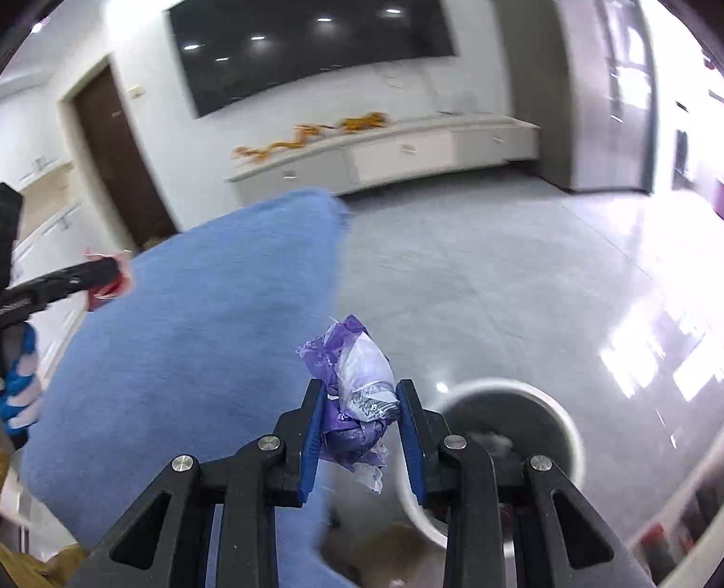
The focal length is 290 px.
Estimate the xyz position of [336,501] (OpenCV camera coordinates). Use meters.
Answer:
(-0.053, 0.431, 0.491)

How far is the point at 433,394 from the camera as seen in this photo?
0.65 metres

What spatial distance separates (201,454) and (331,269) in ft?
0.79

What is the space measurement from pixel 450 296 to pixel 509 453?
57.0cm

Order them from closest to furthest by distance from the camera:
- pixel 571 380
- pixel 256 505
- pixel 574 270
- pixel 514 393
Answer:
pixel 256 505, pixel 514 393, pixel 571 380, pixel 574 270

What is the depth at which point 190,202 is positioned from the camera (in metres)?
1.60

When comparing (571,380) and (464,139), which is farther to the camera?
(464,139)

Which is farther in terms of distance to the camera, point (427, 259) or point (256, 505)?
point (427, 259)

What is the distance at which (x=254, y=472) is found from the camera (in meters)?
0.06

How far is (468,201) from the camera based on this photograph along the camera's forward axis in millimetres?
1399

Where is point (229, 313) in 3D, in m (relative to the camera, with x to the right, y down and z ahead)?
(-0.136, 0.018, 0.277)

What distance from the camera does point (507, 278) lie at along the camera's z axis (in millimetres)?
905

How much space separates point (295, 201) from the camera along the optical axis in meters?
0.47

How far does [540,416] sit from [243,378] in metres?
0.39

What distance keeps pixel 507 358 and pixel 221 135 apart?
1.79 m

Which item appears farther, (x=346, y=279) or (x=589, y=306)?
(x=346, y=279)

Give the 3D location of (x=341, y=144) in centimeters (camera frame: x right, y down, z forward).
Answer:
(-10.2, -76.0, 133.3)

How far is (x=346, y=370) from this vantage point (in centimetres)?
11.0

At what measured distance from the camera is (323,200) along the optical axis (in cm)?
45.6

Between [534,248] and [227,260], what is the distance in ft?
3.56

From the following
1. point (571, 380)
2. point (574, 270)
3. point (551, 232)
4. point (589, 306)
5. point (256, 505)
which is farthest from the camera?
point (551, 232)

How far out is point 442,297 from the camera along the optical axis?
90.1 centimetres

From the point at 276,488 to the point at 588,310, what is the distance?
99.5 centimetres
